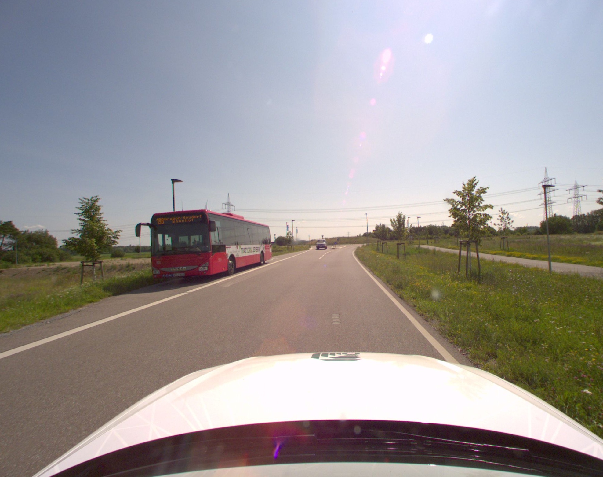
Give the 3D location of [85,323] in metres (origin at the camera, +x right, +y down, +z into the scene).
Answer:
(-4.33, 1.69, 6.49)

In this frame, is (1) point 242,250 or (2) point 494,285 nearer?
(2) point 494,285

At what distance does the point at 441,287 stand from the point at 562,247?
30288 millimetres

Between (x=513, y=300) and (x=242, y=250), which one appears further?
(x=242, y=250)

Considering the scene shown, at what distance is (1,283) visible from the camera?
129ft

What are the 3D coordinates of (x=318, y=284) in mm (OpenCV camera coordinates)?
(639, 1586, 10403)

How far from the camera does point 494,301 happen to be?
565 centimetres

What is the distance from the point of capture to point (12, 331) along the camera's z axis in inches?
253

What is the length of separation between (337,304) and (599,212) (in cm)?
2361

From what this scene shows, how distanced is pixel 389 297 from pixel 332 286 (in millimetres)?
2528

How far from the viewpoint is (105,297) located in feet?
33.7

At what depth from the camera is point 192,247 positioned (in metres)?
12.6

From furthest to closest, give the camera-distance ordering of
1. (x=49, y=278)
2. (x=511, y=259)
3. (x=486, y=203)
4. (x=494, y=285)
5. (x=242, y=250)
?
(x=49, y=278), (x=511, y=259), (x=242, y=250), (x=486, y=203), (x=494, y=285)

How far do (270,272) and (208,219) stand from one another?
4149 millimetres

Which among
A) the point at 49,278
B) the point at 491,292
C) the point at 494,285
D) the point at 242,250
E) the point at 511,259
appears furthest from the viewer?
the point at 49,278

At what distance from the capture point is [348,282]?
10.5 m

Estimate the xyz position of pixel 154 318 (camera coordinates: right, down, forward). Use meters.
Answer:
(-3.00, 1.64, 6.50)

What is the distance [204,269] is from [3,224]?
93.2 metres

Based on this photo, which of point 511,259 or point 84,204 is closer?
point 84,204

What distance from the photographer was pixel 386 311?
20.2 feet

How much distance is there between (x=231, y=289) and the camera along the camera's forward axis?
399 inches

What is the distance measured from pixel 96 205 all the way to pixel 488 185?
55.2 ft

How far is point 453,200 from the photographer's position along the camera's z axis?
11.8 m
